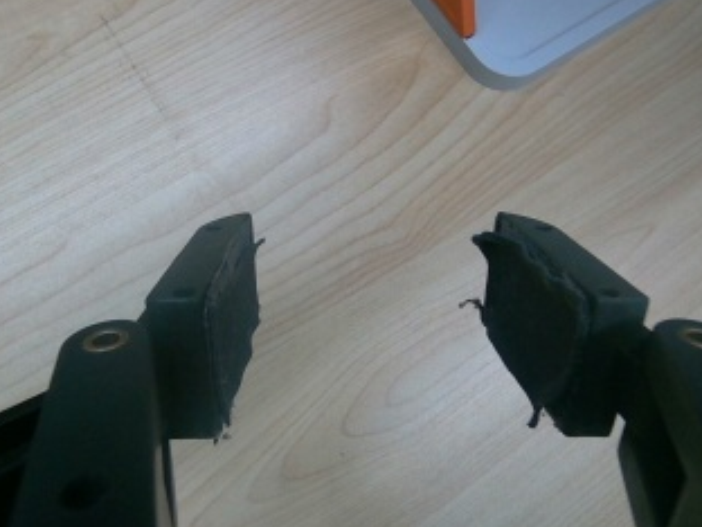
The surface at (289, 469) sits 7.7 in from the camera.
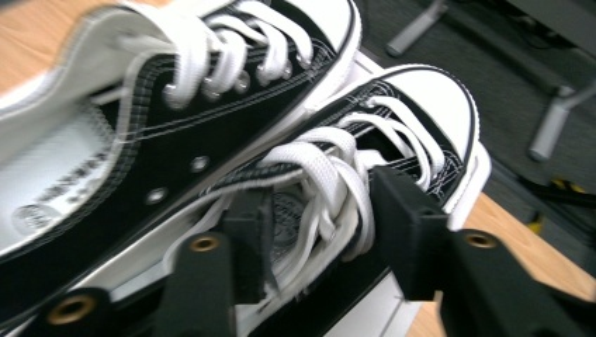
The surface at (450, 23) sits 67.5 in from the camera.
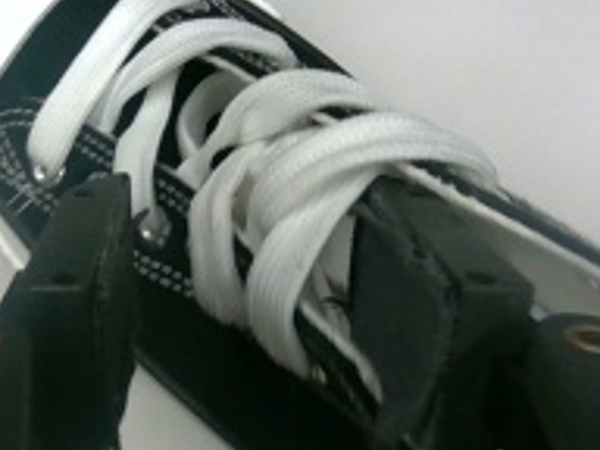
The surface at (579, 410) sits 2.7 in from the camera.
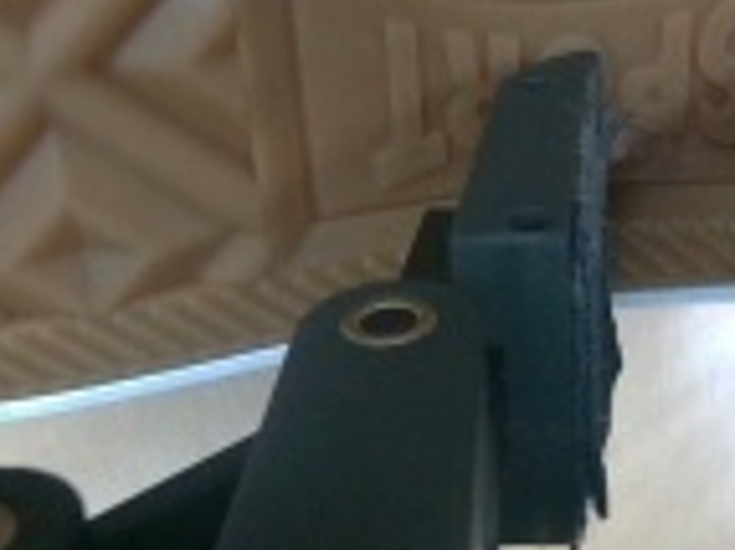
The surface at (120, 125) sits 4.4 in from the camera.
